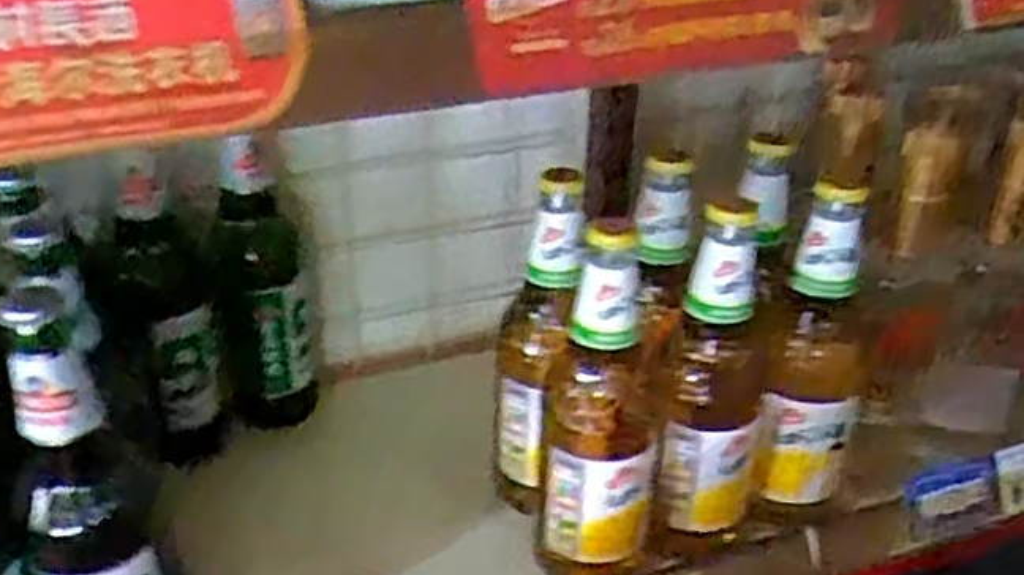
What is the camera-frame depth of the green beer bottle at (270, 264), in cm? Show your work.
Opposite edges: (246, 135), (277, 427)
Physical size parallel to the image plane ~ 21.8 cm
Apparent size = sqrt((277 - 246)**2 + (427 - 135)**2) = 294 px
Focal length ~ 1010 px
Depth = focal length * physical size / apparent size = 1010 * 21.8 / 294 = 74.9 cm
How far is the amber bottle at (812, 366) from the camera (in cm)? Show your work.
Opposite edges: (849, 187), (789, 509)
Physical size parallel to the image plane ~ 20.4 cm
Apparent size = sqrt((849 - 789)**2 + (509 - 187)**2) = 328 px
Depth = focal length * physical size / apparent size = 1010 * 20.4 / 328 = 62.8 cm
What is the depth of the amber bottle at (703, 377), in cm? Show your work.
Opposite edges: (724, 199), (707, 550)
Physical size parallel to the image plane ~ 21.2 cm
Apparent size = sqrt((724 - 707)**2 + (550 - 199)**2) = 351 px
Depth = focal length * physical size / apparent size = 1010 * 21.2 / 351 = 61.0 cm
